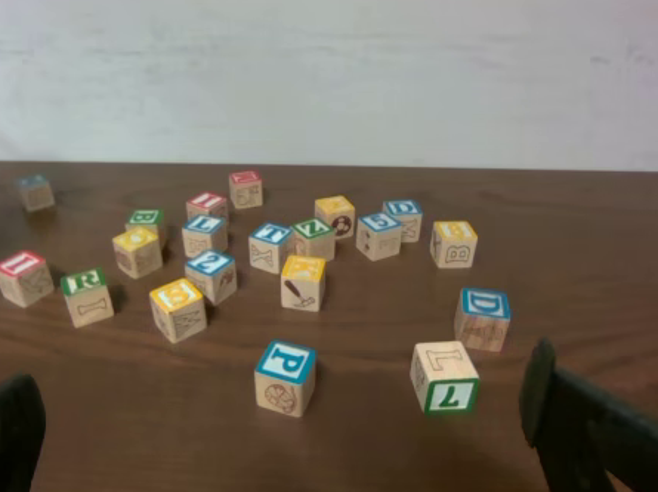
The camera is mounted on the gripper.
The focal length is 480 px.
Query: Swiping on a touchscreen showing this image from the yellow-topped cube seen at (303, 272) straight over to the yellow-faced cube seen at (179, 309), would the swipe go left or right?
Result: Left
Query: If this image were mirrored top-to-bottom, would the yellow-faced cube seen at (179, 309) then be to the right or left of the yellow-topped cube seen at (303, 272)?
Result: Left
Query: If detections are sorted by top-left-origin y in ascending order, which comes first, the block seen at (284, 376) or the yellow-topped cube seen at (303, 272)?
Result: The yellow-topped cube
